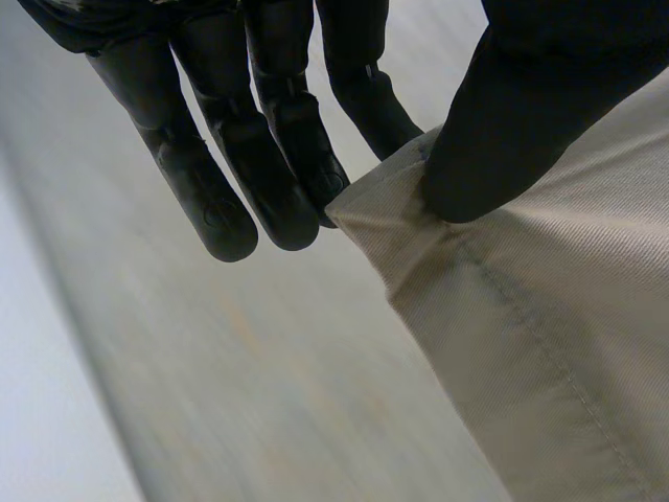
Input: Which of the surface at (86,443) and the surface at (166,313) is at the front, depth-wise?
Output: the surface at (86,443)
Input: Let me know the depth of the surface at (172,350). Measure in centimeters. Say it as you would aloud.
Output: fifty-eight centimetres
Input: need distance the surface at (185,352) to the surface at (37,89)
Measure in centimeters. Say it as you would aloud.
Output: fifty-four centimetres
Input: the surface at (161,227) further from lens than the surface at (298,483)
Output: yes
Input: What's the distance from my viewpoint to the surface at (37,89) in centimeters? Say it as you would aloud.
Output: seventy centimetres
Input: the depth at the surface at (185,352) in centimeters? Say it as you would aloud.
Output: fifty-eight centimetres
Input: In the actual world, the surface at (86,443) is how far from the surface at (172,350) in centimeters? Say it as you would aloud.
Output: fifteen centimetres
